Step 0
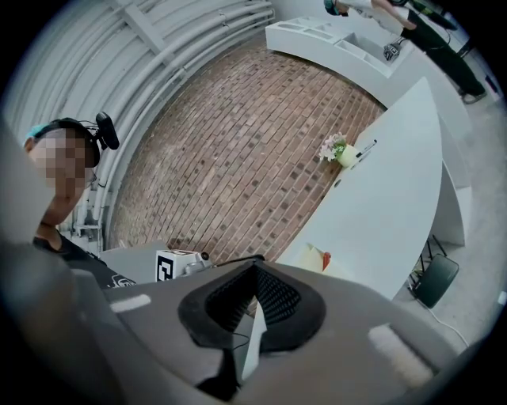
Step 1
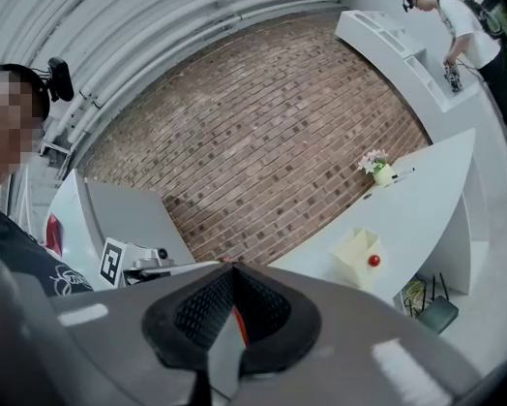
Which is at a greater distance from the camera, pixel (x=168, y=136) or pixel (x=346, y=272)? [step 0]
pixel (x=168, y=136)
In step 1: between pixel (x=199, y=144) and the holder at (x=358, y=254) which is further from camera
pixel (x=199, y=144)
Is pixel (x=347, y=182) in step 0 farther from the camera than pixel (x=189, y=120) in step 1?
nope
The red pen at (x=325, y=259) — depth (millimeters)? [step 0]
194mm
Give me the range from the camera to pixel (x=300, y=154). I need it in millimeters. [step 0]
709mm
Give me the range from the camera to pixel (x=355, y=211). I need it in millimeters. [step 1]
717mm
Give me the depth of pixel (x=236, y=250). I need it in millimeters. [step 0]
755mm
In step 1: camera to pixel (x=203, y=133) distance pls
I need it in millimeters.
869mm
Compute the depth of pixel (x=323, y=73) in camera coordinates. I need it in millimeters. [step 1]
844mm
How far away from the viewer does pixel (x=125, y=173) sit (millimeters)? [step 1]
885mm
